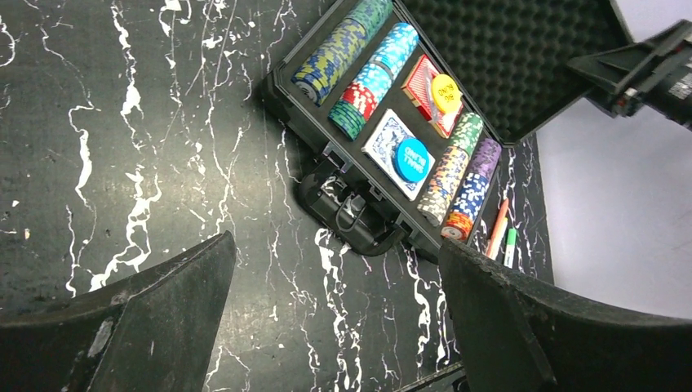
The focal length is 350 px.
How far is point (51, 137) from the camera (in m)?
0.276
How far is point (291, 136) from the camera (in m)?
0.398
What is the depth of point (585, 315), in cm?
6.5
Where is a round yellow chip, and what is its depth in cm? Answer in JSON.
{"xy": [445, 89], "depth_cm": 44.3}
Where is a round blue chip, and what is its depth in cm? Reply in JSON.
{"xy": [411, 162], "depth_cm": 39.5}
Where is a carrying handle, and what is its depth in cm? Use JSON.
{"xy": [368, 245], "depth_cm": 41.8}
